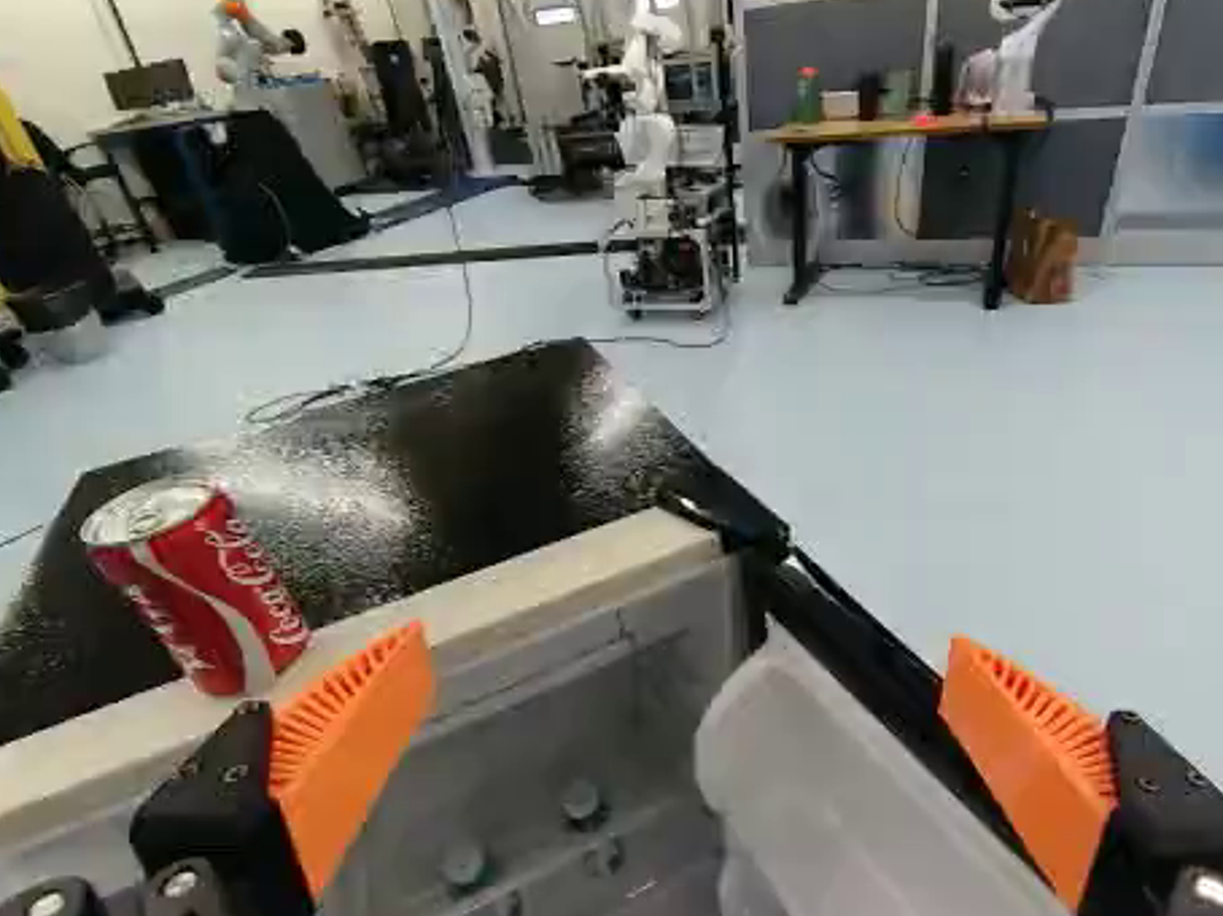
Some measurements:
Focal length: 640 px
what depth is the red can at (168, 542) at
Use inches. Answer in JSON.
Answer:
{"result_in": 11.0}
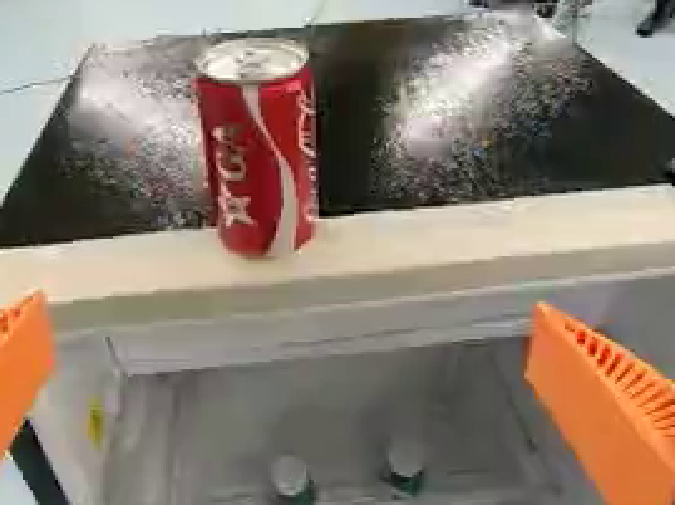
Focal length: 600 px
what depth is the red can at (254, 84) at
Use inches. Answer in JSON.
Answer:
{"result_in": 10.5}
